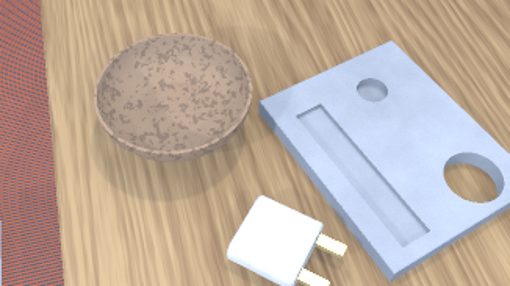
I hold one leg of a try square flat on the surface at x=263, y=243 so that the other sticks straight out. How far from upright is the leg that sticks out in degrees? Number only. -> 0
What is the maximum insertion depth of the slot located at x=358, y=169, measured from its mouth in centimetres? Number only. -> 0.4
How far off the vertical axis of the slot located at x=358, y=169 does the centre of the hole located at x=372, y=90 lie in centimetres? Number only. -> 6.1
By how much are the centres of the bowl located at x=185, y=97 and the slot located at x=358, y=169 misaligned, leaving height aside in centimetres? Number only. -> 11.4
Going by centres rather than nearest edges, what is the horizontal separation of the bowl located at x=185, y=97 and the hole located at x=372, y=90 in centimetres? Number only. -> 12.2
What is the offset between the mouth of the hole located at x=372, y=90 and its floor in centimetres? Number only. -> 0.6
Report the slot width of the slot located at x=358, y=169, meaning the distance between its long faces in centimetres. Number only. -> 1.9
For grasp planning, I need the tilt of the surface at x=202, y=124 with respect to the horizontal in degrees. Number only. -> 0
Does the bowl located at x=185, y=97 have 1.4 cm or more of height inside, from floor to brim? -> yes
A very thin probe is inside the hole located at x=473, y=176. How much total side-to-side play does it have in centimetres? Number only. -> 3.3
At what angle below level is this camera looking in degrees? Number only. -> 55
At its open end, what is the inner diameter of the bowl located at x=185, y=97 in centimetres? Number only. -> 8.8
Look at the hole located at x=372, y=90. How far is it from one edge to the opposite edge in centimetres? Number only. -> 1.9
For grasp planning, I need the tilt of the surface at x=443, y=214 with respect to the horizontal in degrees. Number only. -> 0
